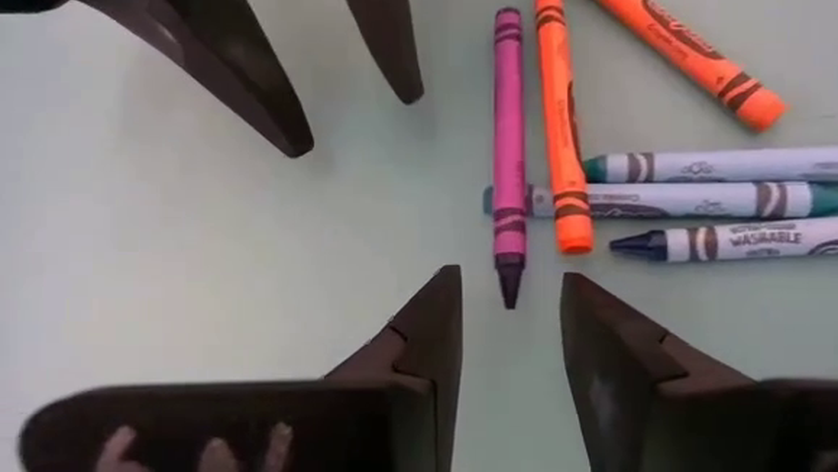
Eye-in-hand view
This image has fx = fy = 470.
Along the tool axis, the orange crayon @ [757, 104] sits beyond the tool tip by 2.2cm.
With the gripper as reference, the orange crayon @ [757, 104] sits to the right.
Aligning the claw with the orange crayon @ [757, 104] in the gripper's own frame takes 6.3cm right and 4.0cm up.
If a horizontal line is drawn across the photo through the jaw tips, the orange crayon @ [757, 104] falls above it.
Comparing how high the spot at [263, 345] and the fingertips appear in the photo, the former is lower.
